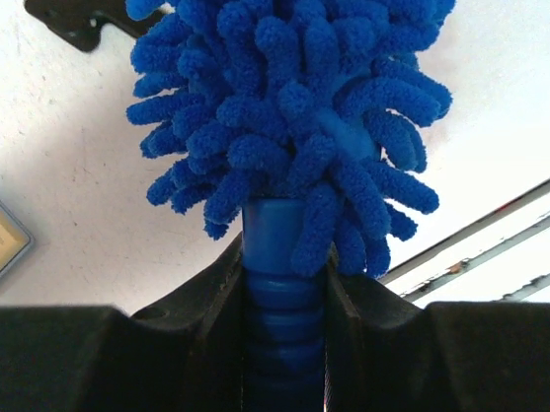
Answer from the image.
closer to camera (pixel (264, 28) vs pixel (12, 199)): Pixel (264, 28).
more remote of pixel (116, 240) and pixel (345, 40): Pixel (116, 240).
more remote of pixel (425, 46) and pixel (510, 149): Pixel (510, 149).
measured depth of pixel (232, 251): 123 mm.
